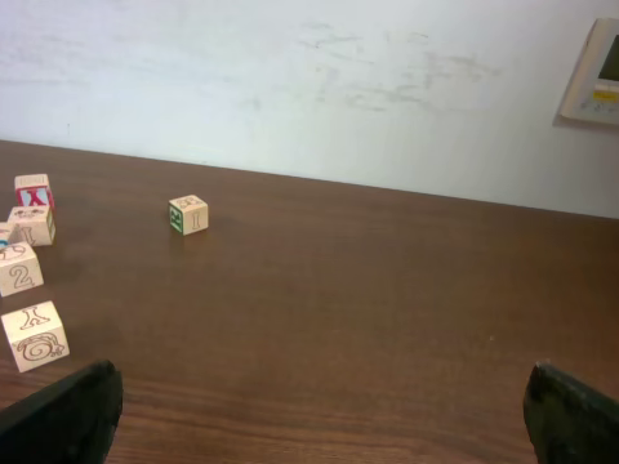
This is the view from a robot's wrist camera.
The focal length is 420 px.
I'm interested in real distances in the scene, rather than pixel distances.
[INFO] the spot at [67, 356]–the spot at [397, 142] distance: 476 mm
[INFO] depth to the spot at [239, 373]: 302 mm
[INFO] the spot at [332, 356] or the spot at [397, 142] farther away: The spot at [397, 142]
